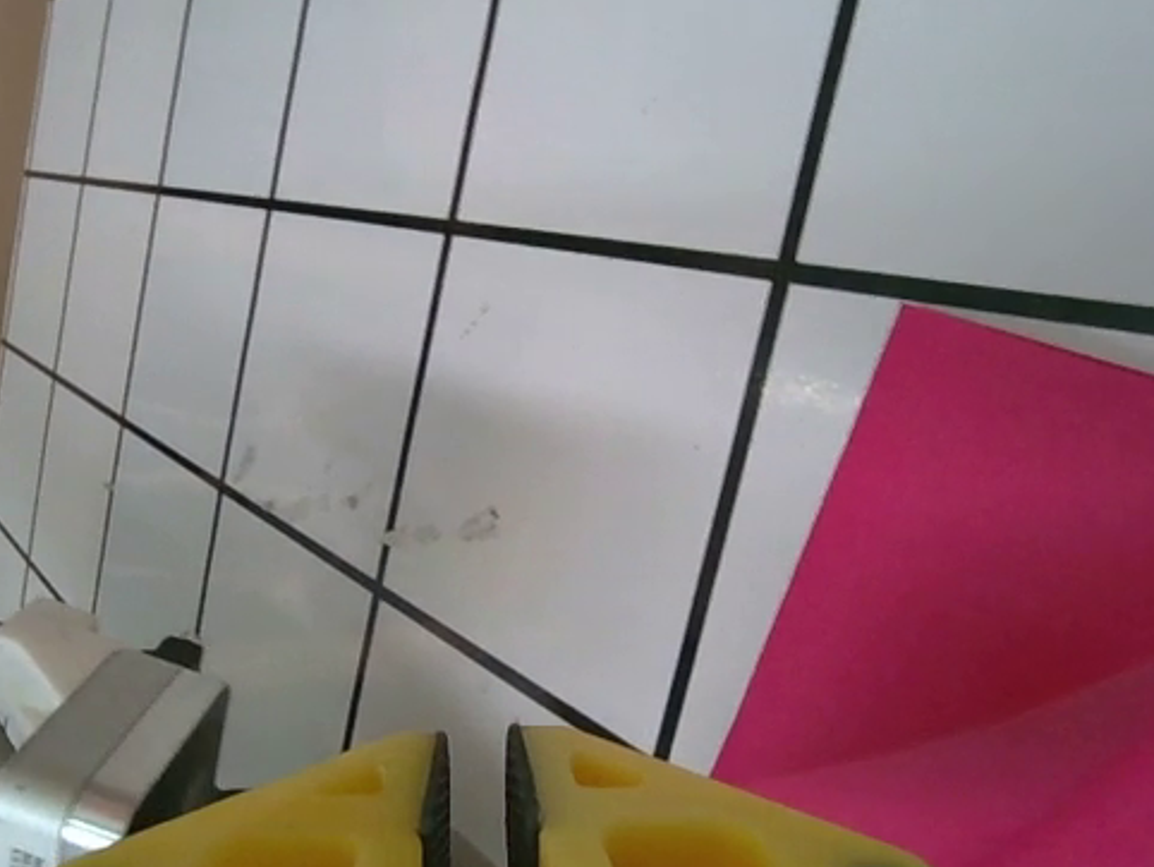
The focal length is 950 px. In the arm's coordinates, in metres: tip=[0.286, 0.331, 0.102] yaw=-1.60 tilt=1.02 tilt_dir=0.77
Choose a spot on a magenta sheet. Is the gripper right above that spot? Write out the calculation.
Magenta sheet: pixel (989, 688)
Going straight down, the gripper lands at: (909, 699)
Gap right in the image ≈ 0.012 m
Gap up in the image ≈ 0.003 m
Image right, in the arm's axes = (cos(yaw), sin(yaw)) = (cos(-1.60), sin(-1.60)) = (-0.029, -1.000)
Image up, in the arm's axes = (-sin(yaw), cos(yaw)) = (1.000, -0.029)
Move = gap right × image right + gap up × image up = 0.012 × (-0.029, -1.000) + 0.003 × (1.000, -0.029) = (0.003, -0.012) m
Target = tip + move = (0.286, 0.331) + (0.003, -0.012) = (0.289, 0.319) m
Distance to move = √(0.003² + (-0.012)²) = 0.012 m
Lined up (within 0.02 m)? 0.012 < 0.02, so yes
